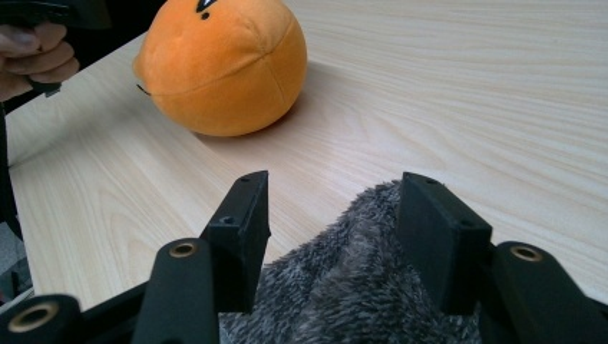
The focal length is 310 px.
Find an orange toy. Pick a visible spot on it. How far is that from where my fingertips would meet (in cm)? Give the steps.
Where the fingertips would meet: at (328, 190), depth ≈ 11.2 cm
Orange toy: at (220, 60), depth ≈ 20.4 cm
Ahead = object depth - fingertip depth = 20.4 - 11.2 = 9.2 cm
Right of the fingertips ≈ -6.4 cm
Down from the fingertips ≈ -8.0 cm
Total distance = sqrt(ahead^2 + right^2 + down^2) = sqrt(9.2^2 + (-6.4)^2 + (-8.0)^2) = 13.8 cm
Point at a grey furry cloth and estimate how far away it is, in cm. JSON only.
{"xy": [343, 294], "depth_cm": 12.6}
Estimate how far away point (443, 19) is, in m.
0.302
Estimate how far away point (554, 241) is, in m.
0.145
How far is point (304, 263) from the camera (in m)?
0.150
